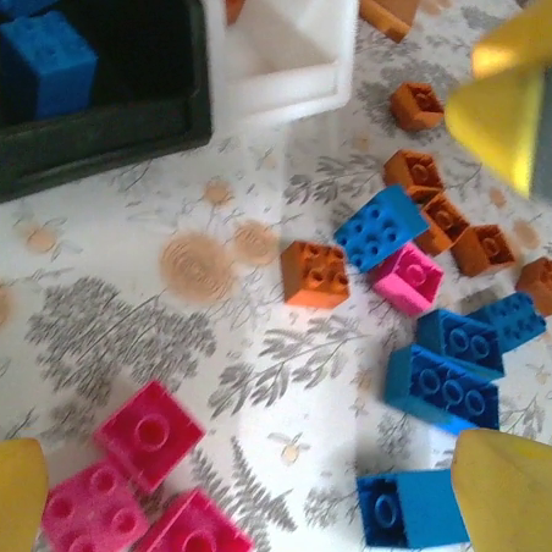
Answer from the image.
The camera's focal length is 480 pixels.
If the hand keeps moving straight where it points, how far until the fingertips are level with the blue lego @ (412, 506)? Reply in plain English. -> 2.9 inches or so.
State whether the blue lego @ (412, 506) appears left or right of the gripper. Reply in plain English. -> That's right.
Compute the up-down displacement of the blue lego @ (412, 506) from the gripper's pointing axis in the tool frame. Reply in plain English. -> A correction of 4.2 inches down.
